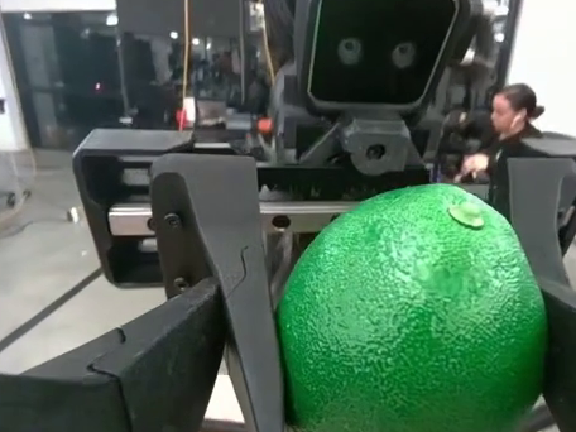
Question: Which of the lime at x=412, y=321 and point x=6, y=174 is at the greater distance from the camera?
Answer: point x=6, y=174

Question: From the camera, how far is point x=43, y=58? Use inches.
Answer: 201.7

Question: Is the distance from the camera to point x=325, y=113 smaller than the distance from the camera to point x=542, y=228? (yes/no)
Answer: No.

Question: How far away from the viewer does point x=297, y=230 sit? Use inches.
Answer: 5.7

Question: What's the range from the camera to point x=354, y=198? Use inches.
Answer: 6.0

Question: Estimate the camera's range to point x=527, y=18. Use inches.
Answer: 161.1

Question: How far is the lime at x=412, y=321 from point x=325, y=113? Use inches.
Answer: 3.6

